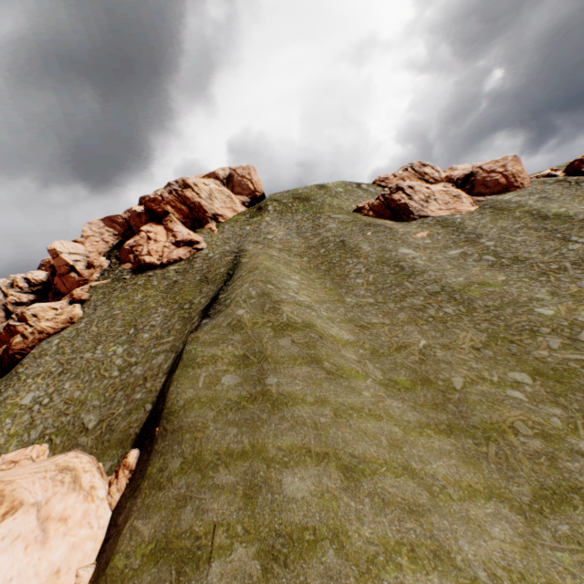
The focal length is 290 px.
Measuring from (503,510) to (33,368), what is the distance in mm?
43106

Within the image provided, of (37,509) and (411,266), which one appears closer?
(37,509)

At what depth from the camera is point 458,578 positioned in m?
9.05

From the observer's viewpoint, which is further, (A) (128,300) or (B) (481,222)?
(A) (128,300)

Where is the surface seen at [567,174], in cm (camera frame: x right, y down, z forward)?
(4128, -1759, 4381)

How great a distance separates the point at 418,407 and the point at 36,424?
32237 mm

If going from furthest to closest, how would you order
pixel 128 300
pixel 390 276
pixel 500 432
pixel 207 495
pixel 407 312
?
pixel 128 300 → pixel 390 276 → pixel 407 312 → pixel 500 432 → pixel 207 495

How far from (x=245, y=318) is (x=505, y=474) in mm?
17403

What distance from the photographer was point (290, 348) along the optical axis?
64.9 ft

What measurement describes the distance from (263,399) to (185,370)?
6.31 meters

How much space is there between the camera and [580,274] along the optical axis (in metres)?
23.3

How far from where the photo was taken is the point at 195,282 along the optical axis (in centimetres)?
4119

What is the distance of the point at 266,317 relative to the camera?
22578mm

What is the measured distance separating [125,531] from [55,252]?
2128 inches

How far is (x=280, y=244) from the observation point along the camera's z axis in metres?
43.8

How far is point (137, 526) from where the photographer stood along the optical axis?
11984mm

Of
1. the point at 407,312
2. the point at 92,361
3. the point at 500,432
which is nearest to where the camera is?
the point at 500,432

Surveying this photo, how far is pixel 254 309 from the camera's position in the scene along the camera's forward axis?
77.2ft

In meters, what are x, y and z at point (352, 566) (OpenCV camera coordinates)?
(1.90, 8.58, 9.14)

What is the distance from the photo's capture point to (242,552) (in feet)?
32.5

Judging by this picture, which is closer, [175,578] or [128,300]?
[175,578]

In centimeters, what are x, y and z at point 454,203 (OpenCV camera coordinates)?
(2430, -1327, 4356)

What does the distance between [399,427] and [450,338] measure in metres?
9.39
